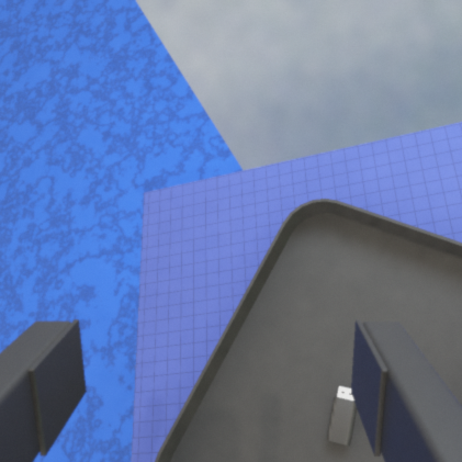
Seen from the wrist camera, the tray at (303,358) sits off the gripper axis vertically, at 12.9 centimeters down.
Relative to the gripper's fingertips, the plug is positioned 8.1 centimeters to the right, 15.7 centimeters down and 20.7 centimeters forward.
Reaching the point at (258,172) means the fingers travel 1.5 centimeters to the right, 1.7 centimeters up and 38.3 centimeters forward.
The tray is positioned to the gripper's right.
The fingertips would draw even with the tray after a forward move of 25.2 centimeters.
